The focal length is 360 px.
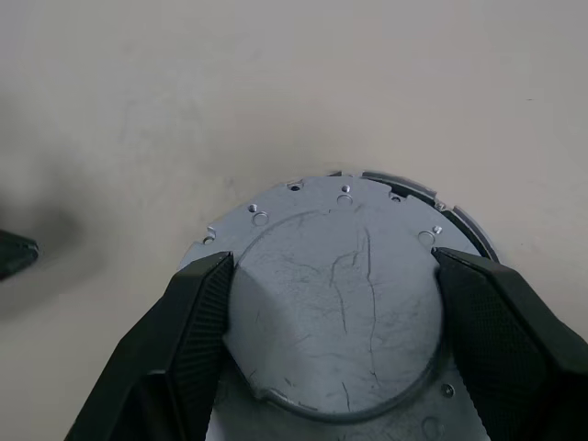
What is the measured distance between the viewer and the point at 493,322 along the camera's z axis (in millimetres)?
69

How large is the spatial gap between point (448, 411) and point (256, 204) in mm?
72

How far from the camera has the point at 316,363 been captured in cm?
8.1

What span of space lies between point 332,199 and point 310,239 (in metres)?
0.016

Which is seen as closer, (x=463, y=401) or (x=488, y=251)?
(x=463, y=401)

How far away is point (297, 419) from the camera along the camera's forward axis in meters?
0.077

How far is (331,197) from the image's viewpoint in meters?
0.108

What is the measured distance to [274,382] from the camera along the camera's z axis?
0.262 ft

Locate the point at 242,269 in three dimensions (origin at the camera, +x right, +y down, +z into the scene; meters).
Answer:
(-0.012, 0.013, 0.095)

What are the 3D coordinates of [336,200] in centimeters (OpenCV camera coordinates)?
(1.4, -0.6, 10.6)

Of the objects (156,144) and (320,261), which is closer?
(320,261)

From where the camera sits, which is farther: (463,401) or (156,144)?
(156,144)

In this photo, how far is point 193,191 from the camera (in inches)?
6.84

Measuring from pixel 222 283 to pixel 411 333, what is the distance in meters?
0.046

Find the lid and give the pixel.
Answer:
(336,295)

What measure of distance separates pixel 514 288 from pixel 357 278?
0.112 feet

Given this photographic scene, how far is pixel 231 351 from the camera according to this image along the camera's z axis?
8.5 cm

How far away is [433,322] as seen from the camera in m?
0.086
